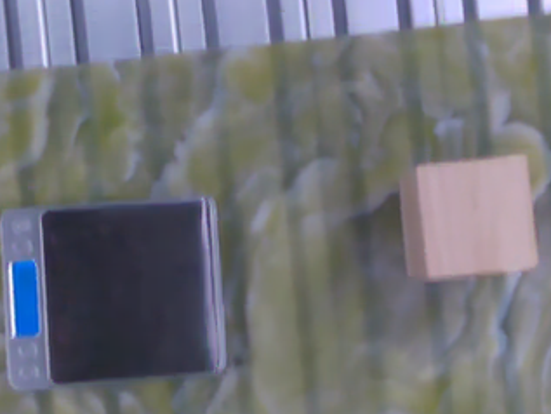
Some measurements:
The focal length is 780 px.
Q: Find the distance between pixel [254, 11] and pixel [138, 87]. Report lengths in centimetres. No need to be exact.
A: 8 cm
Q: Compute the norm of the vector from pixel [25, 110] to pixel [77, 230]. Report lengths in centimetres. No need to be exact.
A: 9 cm
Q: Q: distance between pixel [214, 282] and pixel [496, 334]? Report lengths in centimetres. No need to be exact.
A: 17 cm
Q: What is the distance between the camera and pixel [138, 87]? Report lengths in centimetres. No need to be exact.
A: 47 cm
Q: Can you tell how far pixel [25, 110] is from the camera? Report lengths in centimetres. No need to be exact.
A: 47 cm
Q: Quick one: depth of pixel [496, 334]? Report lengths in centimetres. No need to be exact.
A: 46 cm
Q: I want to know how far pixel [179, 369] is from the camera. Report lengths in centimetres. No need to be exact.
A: 43 cm
